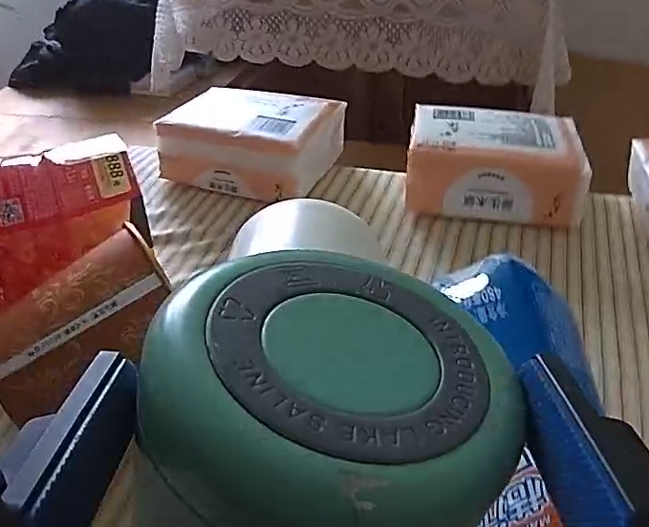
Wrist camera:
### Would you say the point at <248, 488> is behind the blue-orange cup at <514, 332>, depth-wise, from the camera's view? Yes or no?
No.

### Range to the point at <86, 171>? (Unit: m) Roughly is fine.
About 0.27 meters.

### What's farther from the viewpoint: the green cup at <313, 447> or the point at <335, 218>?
The point at <335, 218>.

